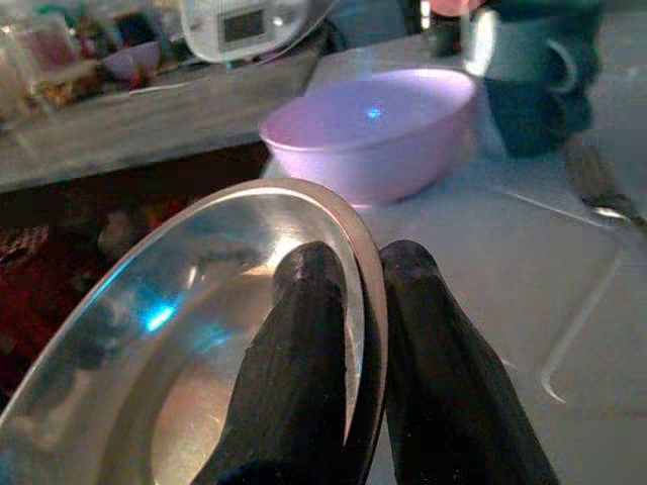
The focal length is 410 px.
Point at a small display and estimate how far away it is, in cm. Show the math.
Pixel: (246, 25)
Endpoints: (224, 31), (262, 21)
Apparent size = √((262 − 224)² + (31 − 21)²) = 39 px
Physical size ≈ 8.3 cm
Distance from the camera = focal length × physical size / apparent size = 410 × 8.3 / 39 = 87.3 cm
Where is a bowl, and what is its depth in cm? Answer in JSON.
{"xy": [351, 147], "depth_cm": 22.6}
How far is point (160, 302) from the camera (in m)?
0.173
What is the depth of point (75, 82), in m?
0.934
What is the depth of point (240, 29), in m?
0.827
